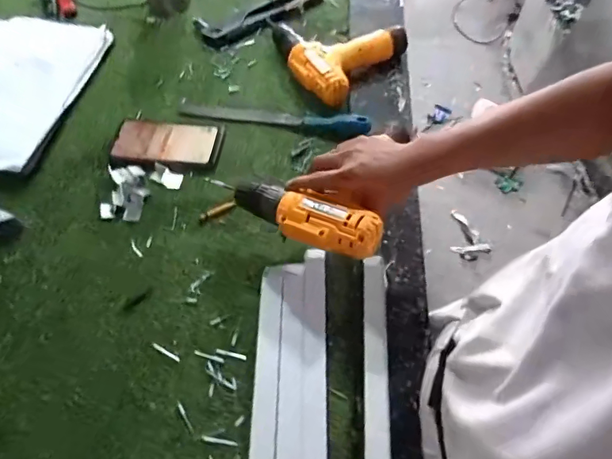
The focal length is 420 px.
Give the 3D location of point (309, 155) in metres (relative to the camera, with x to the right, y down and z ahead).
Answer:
(0.006, -0.112, 0.636)

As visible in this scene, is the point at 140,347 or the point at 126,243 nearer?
the point at 140,347

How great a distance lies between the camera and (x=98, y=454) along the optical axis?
46.1 centimetres

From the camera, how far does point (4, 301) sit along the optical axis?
552mm

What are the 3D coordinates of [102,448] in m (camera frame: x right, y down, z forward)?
(-0.218, 0.236, 0.463)

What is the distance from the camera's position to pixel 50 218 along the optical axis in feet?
1.969

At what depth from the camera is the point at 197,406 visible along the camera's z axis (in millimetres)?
479

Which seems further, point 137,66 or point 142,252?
point 137,66

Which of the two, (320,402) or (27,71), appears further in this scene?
(27,71)

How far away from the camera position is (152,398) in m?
0.486

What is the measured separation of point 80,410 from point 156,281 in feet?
0.535

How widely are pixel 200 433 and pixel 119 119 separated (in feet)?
1.585

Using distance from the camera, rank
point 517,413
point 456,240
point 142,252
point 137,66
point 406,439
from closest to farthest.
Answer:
1. point 517,413
2. point 406,439
3. point 142,252
4. point 137,66
5. point 456,240

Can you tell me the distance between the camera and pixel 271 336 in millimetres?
493

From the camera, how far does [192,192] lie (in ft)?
2.018

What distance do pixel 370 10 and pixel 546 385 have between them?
743mm

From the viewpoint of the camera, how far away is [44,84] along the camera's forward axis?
772 millimetres

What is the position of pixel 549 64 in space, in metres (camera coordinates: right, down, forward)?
(0.901, -0.611, 1.517)

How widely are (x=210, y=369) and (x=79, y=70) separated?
23.96 inches

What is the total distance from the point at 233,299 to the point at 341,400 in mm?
180

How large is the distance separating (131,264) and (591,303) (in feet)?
1.690

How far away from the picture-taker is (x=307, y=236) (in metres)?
0.460

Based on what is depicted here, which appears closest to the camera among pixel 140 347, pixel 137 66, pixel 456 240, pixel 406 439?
pixel 406 439
